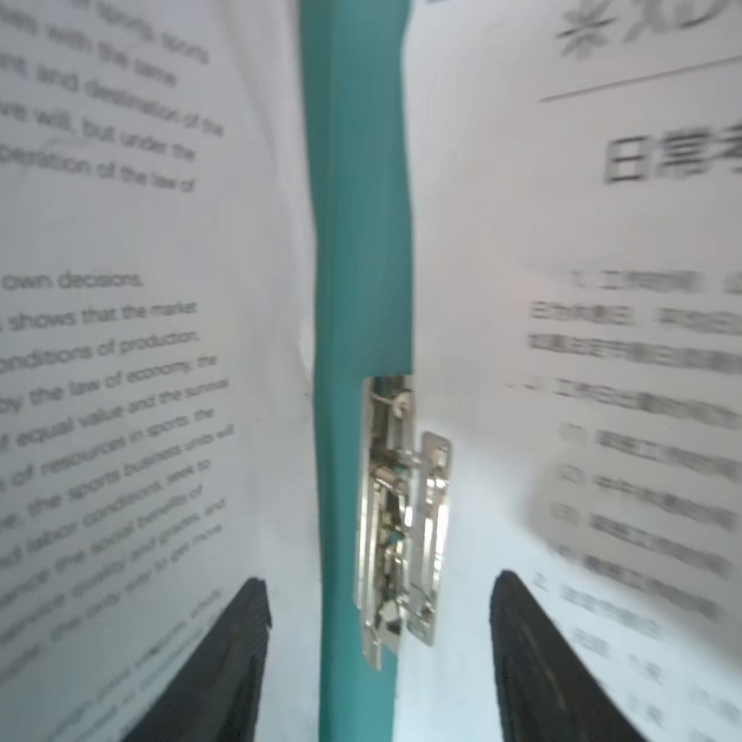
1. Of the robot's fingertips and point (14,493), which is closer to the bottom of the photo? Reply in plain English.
The robot's fingertips are nearer the bottom of the photo than point (14,493).
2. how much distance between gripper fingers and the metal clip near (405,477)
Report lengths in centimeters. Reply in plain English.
Approximately 4.7 cm.
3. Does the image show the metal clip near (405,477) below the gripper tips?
No.
